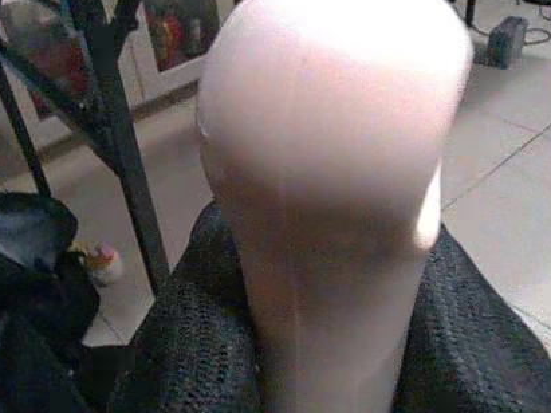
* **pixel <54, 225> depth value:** 36.2 in
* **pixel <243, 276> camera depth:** 2.5 in
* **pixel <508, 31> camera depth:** 58.2 in
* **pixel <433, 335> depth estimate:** 2.5 in
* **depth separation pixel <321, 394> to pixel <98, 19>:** 15.8 in
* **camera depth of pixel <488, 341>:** 2.4 in
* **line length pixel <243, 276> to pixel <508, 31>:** 64.2 in
